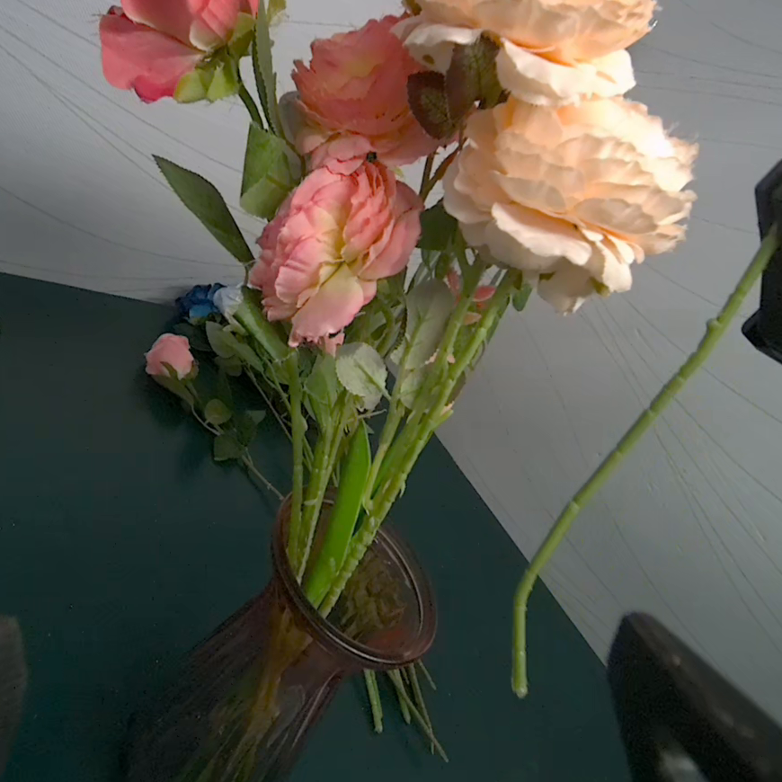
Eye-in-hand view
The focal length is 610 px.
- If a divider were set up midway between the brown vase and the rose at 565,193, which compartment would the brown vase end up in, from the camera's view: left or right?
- left
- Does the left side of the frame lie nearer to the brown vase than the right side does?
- yes
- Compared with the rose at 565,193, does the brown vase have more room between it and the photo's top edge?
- yes
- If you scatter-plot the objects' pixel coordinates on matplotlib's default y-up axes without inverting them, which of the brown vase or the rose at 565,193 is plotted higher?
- the brown vase
